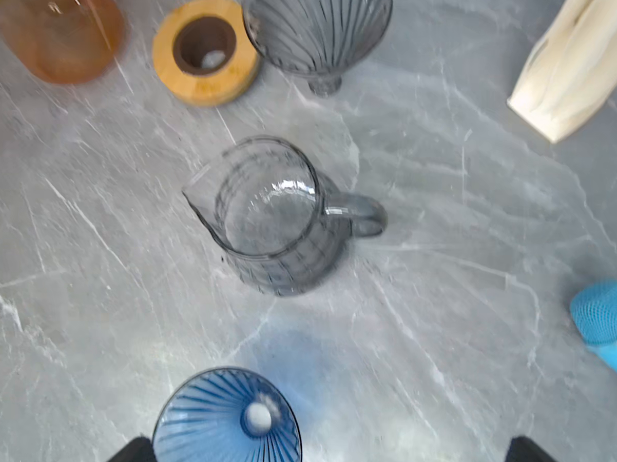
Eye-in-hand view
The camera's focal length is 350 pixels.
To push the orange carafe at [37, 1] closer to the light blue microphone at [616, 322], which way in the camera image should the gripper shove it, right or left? right
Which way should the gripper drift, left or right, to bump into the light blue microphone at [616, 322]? right
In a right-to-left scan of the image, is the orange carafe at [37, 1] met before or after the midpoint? after
